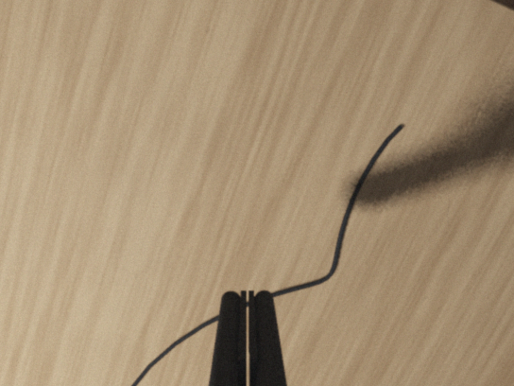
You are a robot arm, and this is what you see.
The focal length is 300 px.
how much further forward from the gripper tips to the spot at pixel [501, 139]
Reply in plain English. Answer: Around 8.1 centimetres to go.
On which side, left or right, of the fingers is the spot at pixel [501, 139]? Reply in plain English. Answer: Right, I think.
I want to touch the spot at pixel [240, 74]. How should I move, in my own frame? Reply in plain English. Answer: 0.3 centimetres left, 10.3 centimetres up and 8.4 centimetres forward from the fingertips.
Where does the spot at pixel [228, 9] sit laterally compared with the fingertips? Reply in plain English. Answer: My estimate is 1.0 centimetres left.
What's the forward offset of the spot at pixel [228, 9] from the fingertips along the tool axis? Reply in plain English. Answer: Around 8.4 centimetres to go.
